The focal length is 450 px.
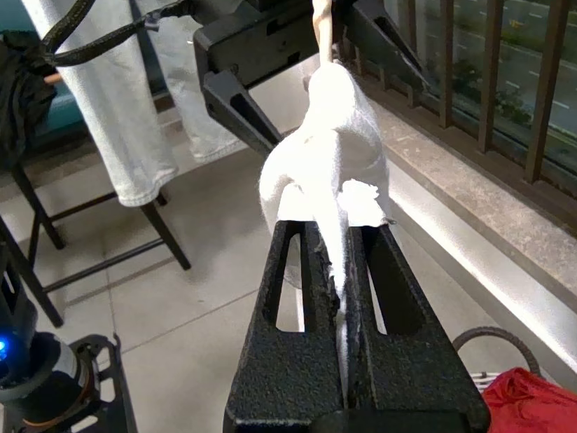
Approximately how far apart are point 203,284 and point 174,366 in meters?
0.259

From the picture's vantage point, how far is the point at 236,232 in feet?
4.734

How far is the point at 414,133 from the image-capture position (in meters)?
1.178

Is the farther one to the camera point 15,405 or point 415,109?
point 415,109

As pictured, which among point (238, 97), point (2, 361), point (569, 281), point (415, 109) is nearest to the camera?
point (238, 97)

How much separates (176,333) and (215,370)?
0.560 ft

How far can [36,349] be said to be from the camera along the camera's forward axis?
51.4cm

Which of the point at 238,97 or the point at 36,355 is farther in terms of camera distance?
the point at 36,355

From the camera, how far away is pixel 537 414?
1.710 feet

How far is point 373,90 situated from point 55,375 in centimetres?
110.4

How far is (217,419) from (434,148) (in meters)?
0.806

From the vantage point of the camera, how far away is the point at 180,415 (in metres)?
1.010

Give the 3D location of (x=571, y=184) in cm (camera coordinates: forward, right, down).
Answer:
(81.5, 51.3, -5.8)

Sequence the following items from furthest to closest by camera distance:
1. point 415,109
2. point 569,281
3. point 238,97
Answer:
point 415,109
point 569,281
point 238,97

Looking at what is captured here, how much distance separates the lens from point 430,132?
1102mm

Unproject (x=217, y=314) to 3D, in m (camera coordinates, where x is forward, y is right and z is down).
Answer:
(1.206, -0.189, 0.261)

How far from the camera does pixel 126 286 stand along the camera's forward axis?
4.464ft

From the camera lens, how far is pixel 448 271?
1.132 meters

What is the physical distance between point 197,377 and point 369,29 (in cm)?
97.7

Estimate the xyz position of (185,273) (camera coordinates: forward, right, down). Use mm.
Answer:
(1355, -308, 170)

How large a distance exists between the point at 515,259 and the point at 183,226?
3.420ft

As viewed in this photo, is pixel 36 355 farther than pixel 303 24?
Yes

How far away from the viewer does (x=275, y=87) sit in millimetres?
1601
